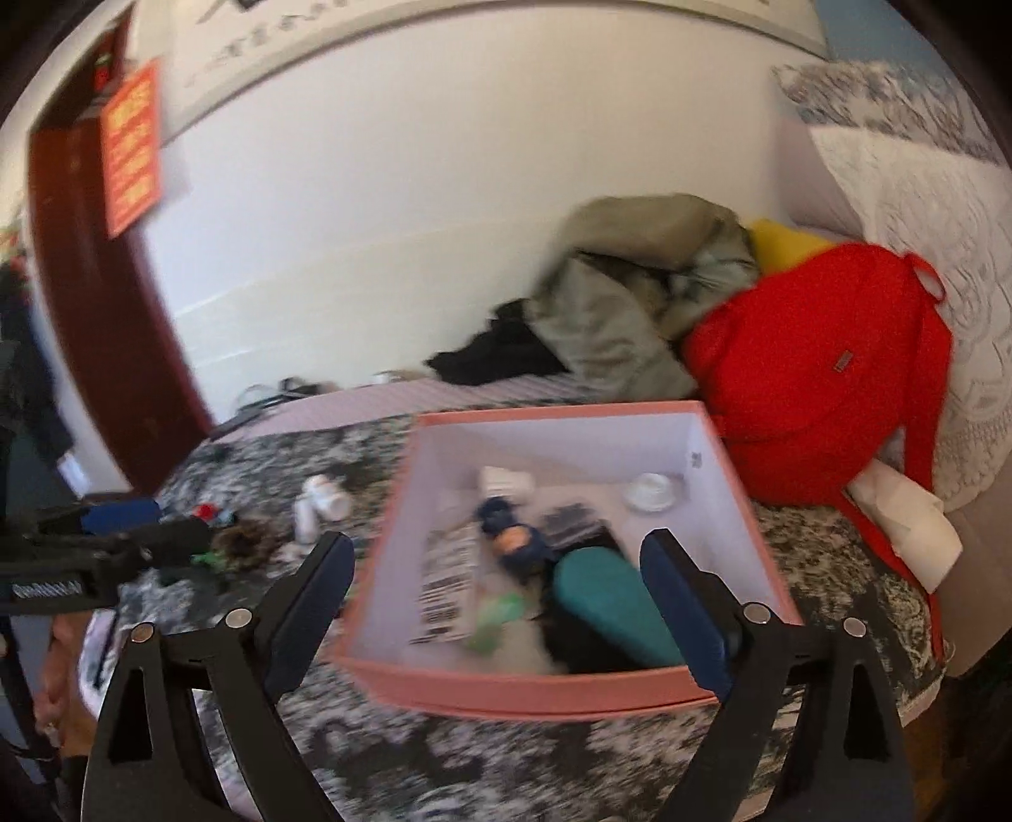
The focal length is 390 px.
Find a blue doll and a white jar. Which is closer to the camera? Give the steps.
Blue doll: pixel (515, 537), depth ≈ 39.6 cm
White jar: pixel (506, 482), depth ≈ 46.7 cm
Comparison: 39.6 < 46.7
Answer: blue doll
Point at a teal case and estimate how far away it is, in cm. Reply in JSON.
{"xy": [607, 601], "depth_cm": 29.5}
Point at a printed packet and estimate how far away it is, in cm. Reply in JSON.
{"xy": [446, 582], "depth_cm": 37.1}
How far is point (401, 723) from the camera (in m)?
0.275
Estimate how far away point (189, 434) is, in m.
1.061
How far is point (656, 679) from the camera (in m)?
0.195
